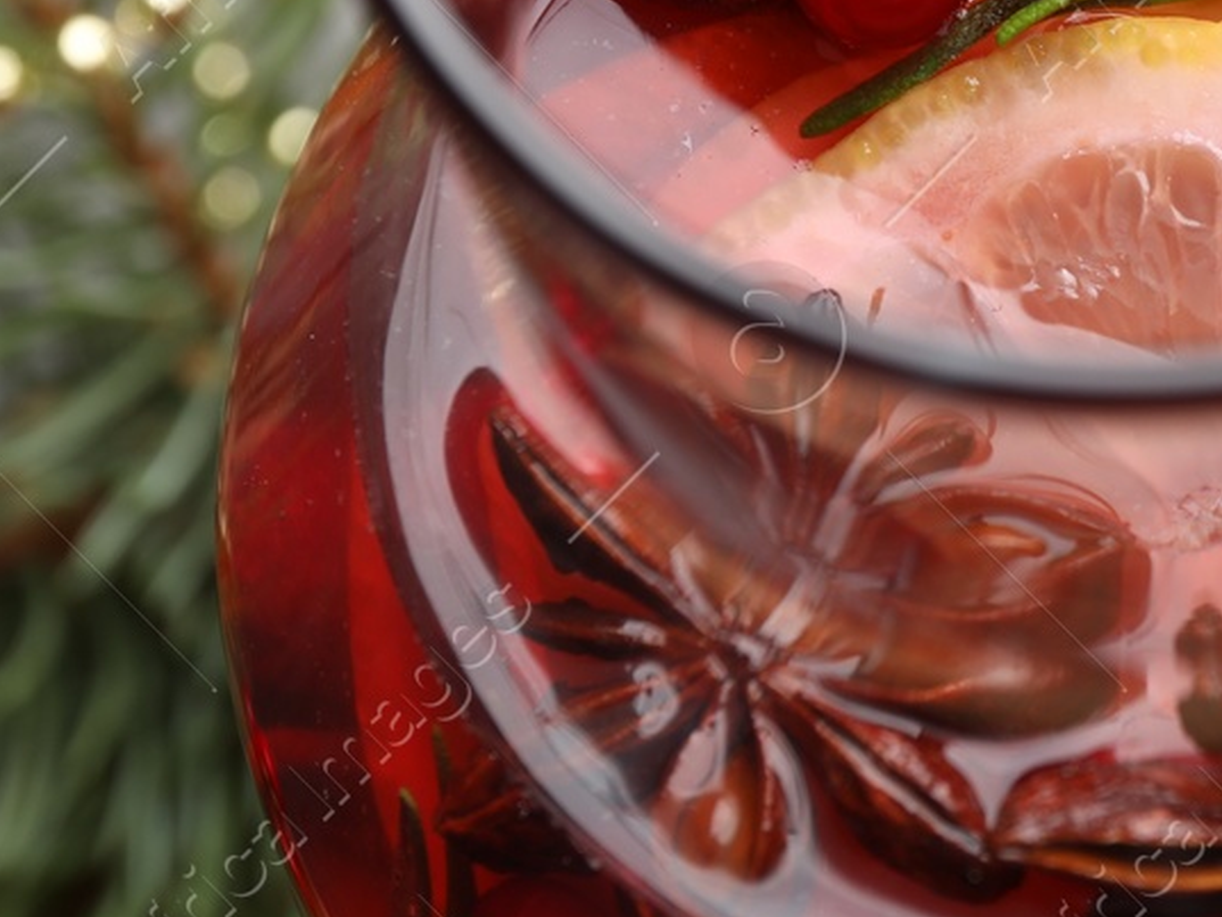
| estimated depth of the lemon slice at column 1207, row 178 | 212 mm |
| less depth (point column 670, row 624 vs point column 208, row 183) | point column 670, row 624 |
| the star anise pod at column 815, row 624 depth estimate | 198 mm |
| point column 811, row 78 camera depth | 218 mm |
| 3D distance between the star anise pod at column 815, row 624 and the lemon slice at column 1207, row 178 | 27 mm |
| measured depth of point column 702, row 695 | 200 mm |
